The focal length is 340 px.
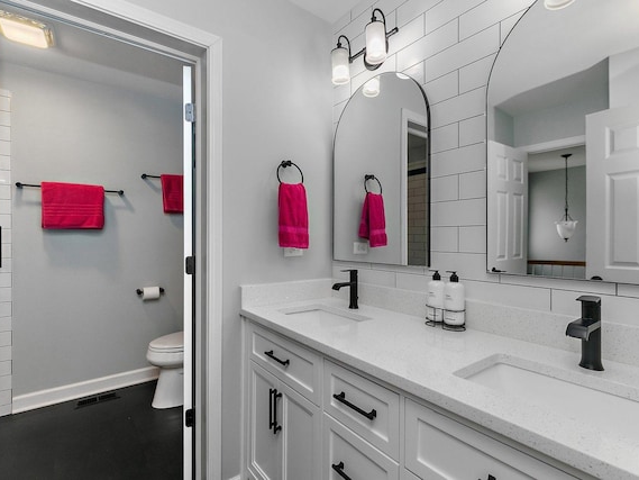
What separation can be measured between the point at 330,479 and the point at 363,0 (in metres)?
2.19

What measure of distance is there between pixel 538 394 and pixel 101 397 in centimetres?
281

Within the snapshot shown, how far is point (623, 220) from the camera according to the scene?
0.98m

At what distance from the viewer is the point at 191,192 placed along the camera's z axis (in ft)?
5.19

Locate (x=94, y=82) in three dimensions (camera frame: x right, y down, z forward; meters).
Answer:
(-1.72, -1.20, 2.54)

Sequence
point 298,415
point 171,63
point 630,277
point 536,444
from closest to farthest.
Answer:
point 536,444
point 630,277
point 298,415
point 171,63

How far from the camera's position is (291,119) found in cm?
181

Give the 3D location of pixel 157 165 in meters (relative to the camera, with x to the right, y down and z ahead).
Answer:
(-1.38, -0.63, 2.83)

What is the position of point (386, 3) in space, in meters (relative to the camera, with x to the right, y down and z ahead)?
(0.33, -1.17, 1.68)

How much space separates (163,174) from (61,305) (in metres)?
1.24

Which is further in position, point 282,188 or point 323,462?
point 282,188

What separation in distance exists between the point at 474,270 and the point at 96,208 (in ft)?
8.49

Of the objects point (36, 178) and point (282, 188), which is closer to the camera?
point (282, 188)

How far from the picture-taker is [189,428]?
5.16ft

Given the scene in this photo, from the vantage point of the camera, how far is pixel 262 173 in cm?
170

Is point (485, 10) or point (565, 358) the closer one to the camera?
point (565, 358)

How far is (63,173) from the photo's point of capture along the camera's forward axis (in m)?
2.43

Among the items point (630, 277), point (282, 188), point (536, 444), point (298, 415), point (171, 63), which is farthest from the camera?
point (171, 63)

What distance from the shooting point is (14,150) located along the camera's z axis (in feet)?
7.38

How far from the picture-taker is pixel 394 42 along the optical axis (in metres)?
1.67

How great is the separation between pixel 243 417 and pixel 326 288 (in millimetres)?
783

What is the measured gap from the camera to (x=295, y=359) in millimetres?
1281

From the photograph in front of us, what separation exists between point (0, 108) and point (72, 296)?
1.35 metres
